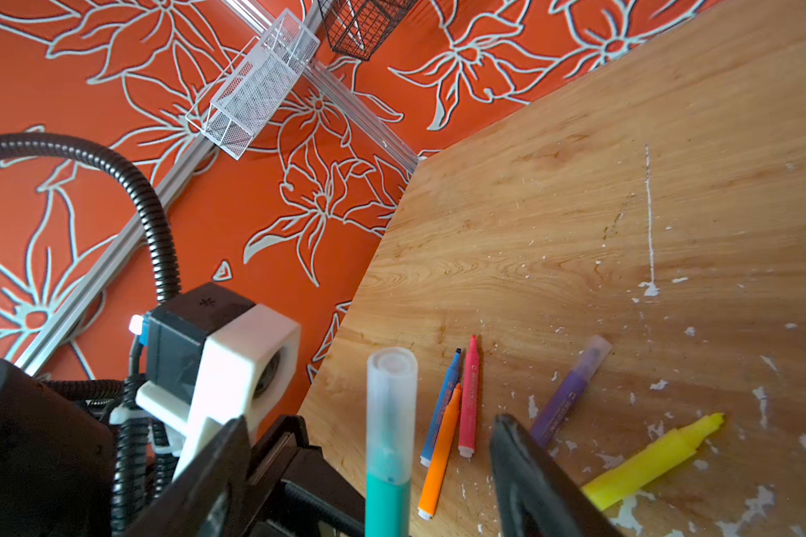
When the wrist drifts right in the image from above the yellow pen at (x=674, y=446), is it going toward or away from the blue pen at (x=451, y=380)?

away from

Suppose the arm on whichever side of the frame is closer handles the purple pen at (x=552, y=415). Is that the left-side arm?

no

Nudge the green pen at (x=391, y=402) a little rightward in the picture: are the purple pen at (x=552, y=415) and the green pen at (x=391, y=402) then closer together or further apart?

closer together

To guide a person at the camera from the yellow pen at (x=674, y=446) to the green pen at (x=391, y=402), do I say go left or right?

left

If the gripper visits the blue pen at (x=451, y=380) and then comes home, is the homeward part of the trip rightward as seen from the wrist camera?

no

